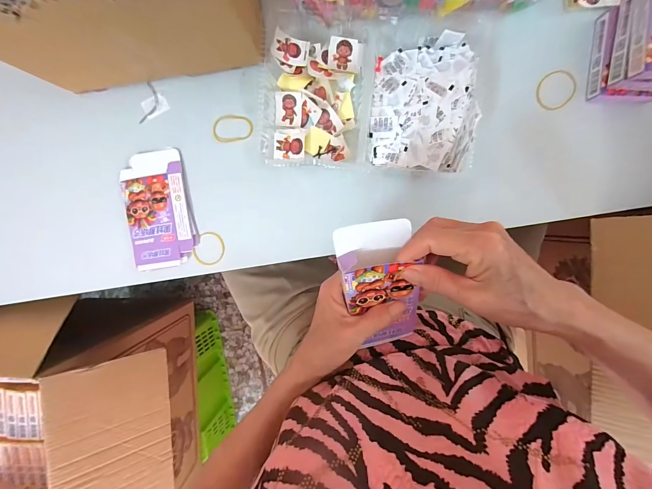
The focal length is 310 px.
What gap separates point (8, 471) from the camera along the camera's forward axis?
0.555 meters

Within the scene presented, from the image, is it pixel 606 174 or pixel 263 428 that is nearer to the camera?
pixel 263 428

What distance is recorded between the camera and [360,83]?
1.215 feet

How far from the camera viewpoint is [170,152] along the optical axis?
403mm

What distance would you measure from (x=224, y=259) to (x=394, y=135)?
0.874 ft

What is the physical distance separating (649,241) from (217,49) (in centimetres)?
53.0

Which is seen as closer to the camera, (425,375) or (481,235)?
(481,235)

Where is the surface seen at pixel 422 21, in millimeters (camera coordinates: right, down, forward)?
(114, -262, 366)

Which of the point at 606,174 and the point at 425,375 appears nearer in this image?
the point at 425,375

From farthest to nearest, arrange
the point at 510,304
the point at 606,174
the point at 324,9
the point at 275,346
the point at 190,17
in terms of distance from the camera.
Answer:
the point at 275,346
the point at 606,174
the point at 324,9
the point at 190,17
the point at 510,304

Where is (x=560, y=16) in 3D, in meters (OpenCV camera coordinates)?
(0.269, -0.262, 0.358)

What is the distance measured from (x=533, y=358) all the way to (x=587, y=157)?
588 mm

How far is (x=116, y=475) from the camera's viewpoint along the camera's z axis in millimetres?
538

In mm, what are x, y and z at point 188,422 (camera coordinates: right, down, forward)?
(-395, 513, 896)

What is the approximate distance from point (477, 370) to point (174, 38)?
1.428 feet

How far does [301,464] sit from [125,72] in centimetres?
45.0

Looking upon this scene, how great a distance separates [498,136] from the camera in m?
0.370

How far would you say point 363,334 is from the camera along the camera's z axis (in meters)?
0.279

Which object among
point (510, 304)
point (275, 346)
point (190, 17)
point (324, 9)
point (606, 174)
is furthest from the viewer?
point (275, 346)

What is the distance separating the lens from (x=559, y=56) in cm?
36.2

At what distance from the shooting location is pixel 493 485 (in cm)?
19.1

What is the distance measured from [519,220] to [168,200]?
0.441 metres

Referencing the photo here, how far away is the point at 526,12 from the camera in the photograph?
359mm
